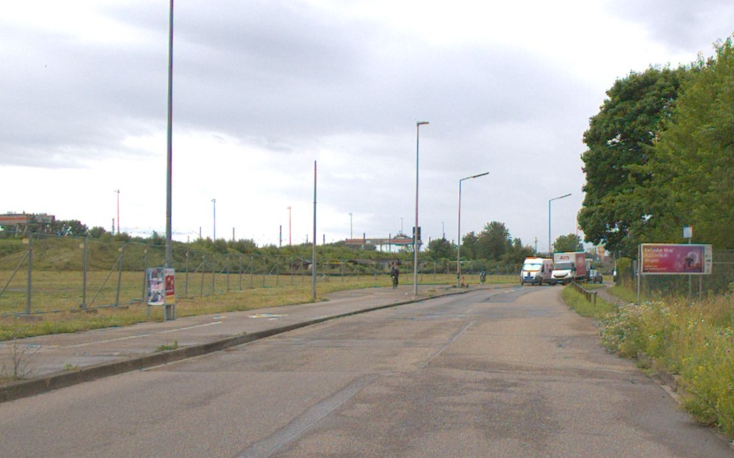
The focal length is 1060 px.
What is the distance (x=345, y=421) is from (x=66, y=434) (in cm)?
246

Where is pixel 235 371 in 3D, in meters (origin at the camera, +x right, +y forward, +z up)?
(-1.82, 14.94, -1.89)

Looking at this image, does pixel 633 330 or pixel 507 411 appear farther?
pixel 633 330

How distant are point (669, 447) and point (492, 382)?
446cm

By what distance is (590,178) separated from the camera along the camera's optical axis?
68131 mm

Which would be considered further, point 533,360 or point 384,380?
point 533,360

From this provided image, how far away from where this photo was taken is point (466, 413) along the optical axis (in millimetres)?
10697

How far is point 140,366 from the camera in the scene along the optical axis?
15.9m

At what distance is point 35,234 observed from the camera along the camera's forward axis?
2623 centimetres

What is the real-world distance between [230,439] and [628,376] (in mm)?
7230

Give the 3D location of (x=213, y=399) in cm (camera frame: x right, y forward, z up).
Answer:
(-167, 1176, -178)

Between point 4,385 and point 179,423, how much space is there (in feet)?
9.57

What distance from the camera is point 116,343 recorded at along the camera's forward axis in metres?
18.2

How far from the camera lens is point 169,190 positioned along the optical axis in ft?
87.6

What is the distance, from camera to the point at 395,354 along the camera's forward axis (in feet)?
57.3

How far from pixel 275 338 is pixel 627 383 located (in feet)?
32.8

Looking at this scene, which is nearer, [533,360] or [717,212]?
[533,360]

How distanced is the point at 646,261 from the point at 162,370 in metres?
16.7

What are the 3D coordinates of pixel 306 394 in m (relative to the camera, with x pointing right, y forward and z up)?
(-0.68, 12.07, -1.80)

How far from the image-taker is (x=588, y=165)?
68.7 metres

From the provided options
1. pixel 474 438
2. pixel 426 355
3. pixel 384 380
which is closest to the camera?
pixel 474 438

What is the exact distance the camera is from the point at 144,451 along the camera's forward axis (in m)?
8.46

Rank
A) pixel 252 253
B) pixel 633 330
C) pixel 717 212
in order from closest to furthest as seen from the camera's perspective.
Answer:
pixel 633 330, pixel 717 212, pixel 252 253
